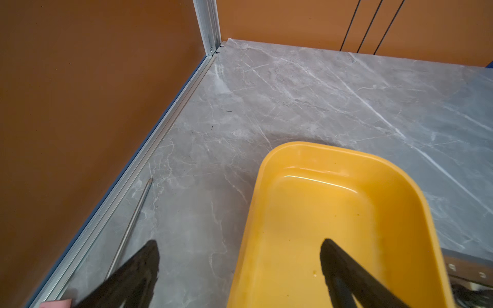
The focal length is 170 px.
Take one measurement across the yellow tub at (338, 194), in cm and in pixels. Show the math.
Physical size ≈ 17.2 cm
Edges: (246, 224), (433, 224)
Apparent size = 433 - 246 = 187 px
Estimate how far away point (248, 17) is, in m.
0.437
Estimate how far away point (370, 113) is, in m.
0.308
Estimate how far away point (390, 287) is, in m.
0.184
